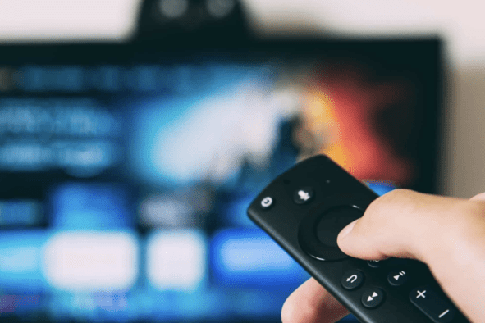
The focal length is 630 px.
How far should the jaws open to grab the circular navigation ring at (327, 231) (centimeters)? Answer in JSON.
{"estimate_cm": 2.6}
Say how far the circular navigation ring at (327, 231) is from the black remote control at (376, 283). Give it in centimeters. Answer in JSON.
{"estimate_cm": 2.8}
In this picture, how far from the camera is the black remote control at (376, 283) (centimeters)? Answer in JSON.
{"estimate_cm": 22.8}
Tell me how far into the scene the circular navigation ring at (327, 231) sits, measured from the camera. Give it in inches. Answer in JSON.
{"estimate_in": 9.6}
